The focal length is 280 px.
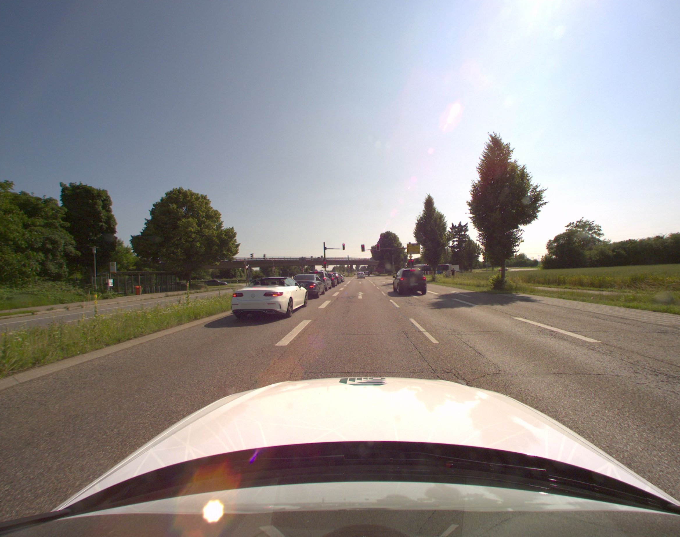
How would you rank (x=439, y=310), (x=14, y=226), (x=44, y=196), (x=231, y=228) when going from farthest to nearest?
(x=231, y=228)
(x=44, y=196)
(x=14, y=226)
(x=439, y=310)

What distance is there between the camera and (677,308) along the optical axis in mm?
8165

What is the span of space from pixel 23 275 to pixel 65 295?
3.24m

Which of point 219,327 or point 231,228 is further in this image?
point 231,228

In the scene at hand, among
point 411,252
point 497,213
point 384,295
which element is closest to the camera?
point 384,295

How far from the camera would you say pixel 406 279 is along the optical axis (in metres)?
16.9

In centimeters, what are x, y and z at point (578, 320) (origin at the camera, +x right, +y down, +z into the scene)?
(705, 151, 778)

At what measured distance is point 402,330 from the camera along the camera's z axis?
693cm

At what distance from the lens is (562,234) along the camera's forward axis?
59.0m

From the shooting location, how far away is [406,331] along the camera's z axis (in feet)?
22.3

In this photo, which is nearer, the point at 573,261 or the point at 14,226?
the point at 14,226

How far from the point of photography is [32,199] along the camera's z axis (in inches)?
1102

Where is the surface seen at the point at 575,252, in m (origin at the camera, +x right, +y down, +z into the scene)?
(50.95, -3.39, 57.07)

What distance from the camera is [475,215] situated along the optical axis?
21.9 meters

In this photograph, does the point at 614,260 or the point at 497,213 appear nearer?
the point at 497,213

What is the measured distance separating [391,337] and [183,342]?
4.63 metres

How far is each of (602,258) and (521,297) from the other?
6026 centimetres

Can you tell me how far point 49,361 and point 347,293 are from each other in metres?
15.3

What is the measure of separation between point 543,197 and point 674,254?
209ft

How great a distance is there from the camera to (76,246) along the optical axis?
33.3m

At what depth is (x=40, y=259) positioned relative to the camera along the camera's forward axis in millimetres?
24410

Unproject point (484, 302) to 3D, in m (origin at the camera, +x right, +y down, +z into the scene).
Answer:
(6.58, 1.55, 12.29)

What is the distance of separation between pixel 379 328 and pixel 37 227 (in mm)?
37420
